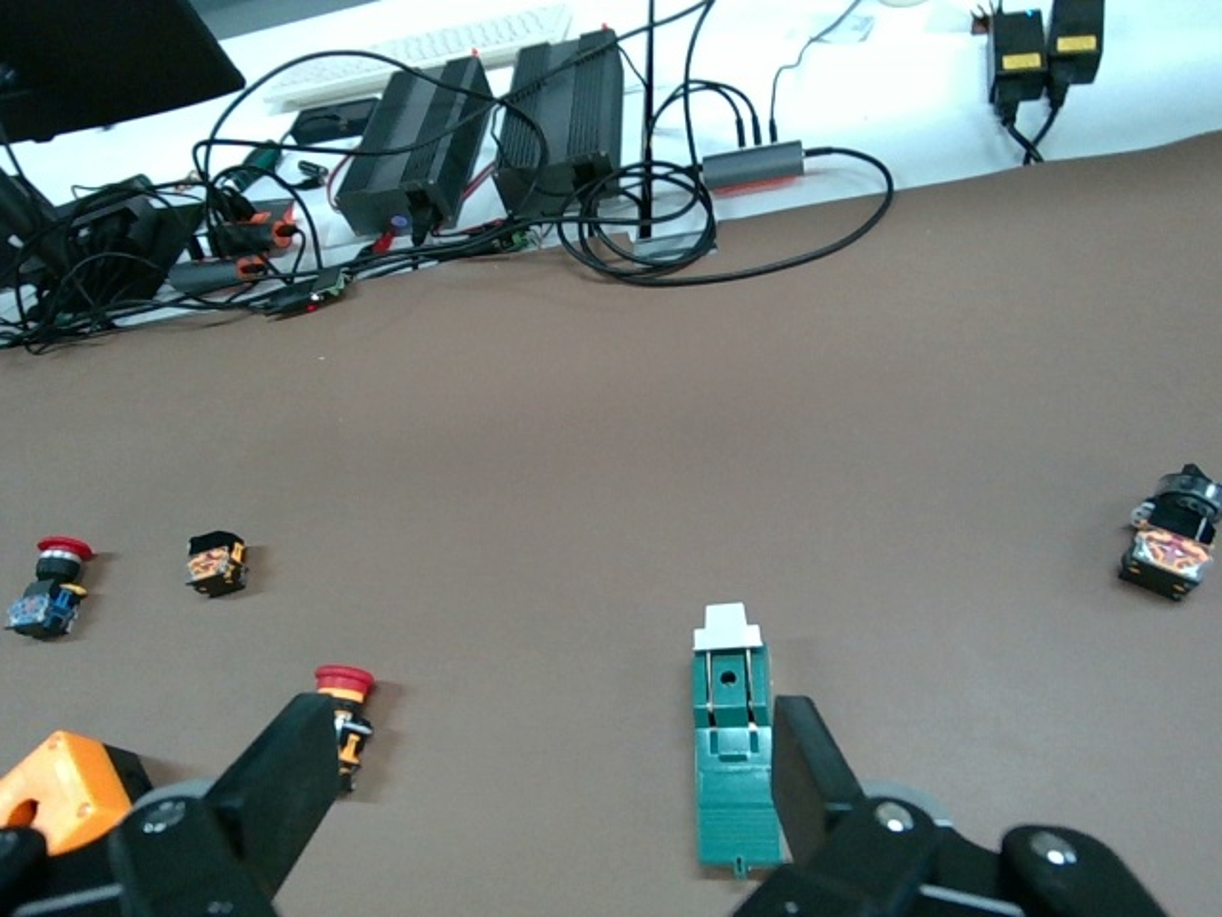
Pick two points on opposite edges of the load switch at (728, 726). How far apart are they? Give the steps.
Physical size ≈ 14.1 cm
Edges: (716, 604), (744, 876)
Size in the image = √((744 − 716)² + (876 − 604)²) = 273 px
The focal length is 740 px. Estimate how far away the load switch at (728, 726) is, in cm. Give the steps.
Distance from the camera = focal length × physical size / size in the image = 740 × 14.1 / 273 = 38.2 cm
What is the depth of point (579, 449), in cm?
58.4
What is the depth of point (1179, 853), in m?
0.360
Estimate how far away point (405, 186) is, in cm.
76.1
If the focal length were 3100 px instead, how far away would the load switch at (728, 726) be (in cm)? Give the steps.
Distance from the camera = focal length × physical size / size in the image = 3100 × 14.1 / 273 = 160.1 cm
